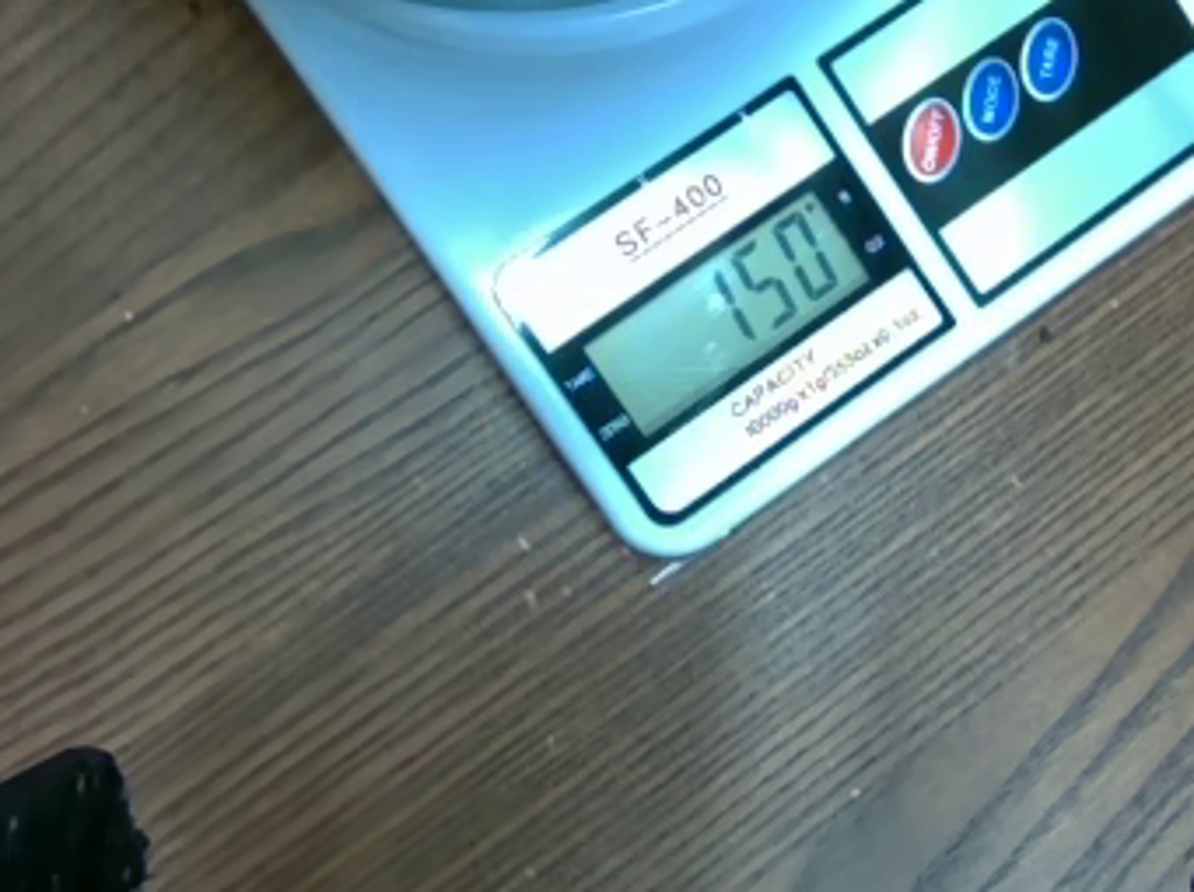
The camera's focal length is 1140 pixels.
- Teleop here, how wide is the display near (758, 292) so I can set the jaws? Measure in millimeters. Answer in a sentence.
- The width of the display near (758, 292) is 21 mm.
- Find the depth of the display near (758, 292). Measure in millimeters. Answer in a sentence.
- As far as I can tell, the display near (758, 292) is 210 mm from the camera.
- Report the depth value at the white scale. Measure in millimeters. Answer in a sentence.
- The camera is separated from the white scale by 209 mm.
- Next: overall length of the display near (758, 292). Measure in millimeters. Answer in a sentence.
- The true length of the display near (758, 292), not its pixel size, is 51 mm.
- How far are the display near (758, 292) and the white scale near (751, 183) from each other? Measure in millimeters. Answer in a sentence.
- The straight-line distance between the display near (758, 292) and the white scale near (751, 183) is 20 mm.
